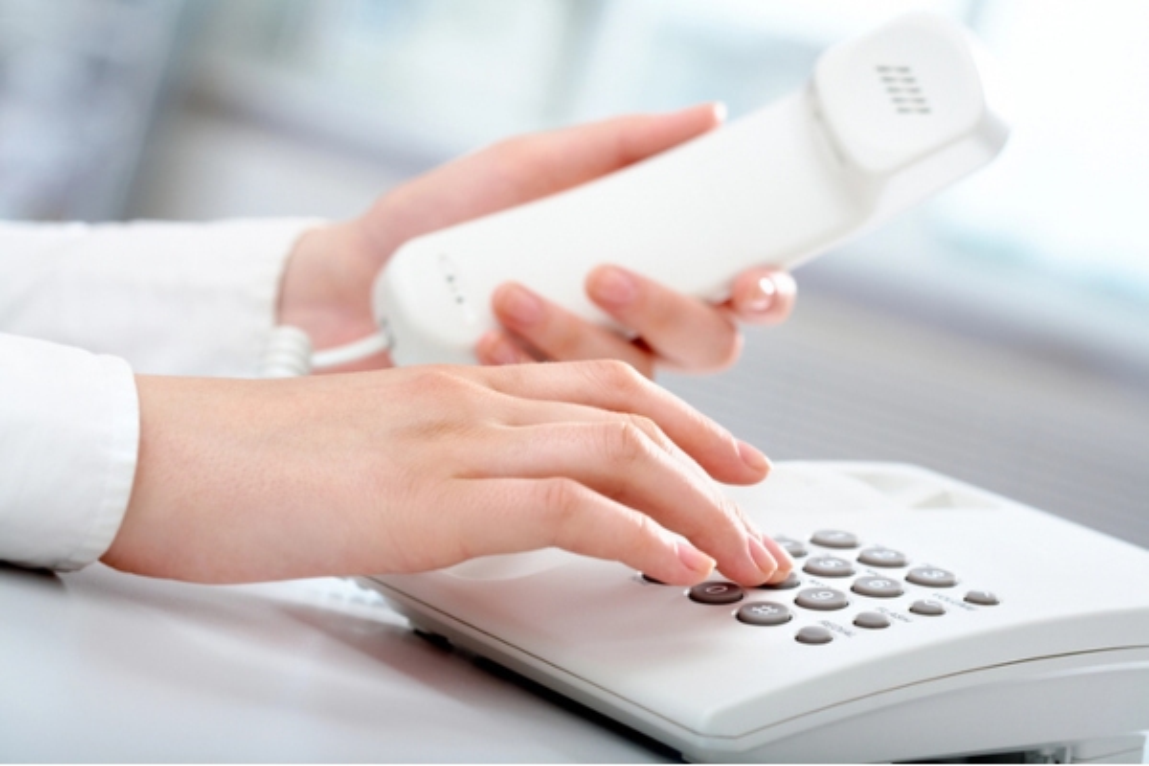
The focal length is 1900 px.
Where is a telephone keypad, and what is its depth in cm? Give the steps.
Position in the image: (839, 596)
Opposite edges: (652, 581), (996, 596)
Apparent size = sqrt((996 - 652)^2 + (596 - 581)^2) = 344 px
Physical size ≈ 9.0 cm
Distance from the camera = focal length * physical size / apparent size = 1900 * 9.0 / 344 = 49.7 cm
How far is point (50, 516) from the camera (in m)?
0.49
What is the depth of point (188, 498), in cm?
48.9
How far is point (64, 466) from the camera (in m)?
0.49
